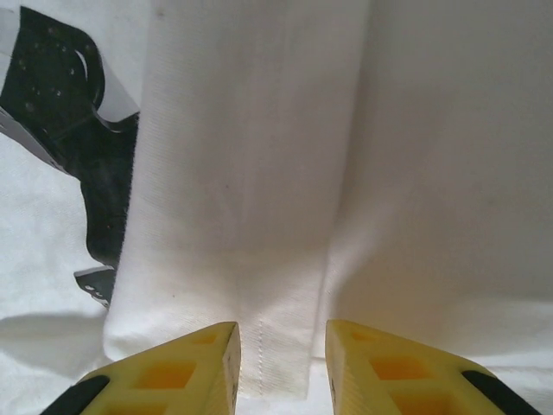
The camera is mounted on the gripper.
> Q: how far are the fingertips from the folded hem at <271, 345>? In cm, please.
The folded hem at <271, 345> is 1.9 cm away.
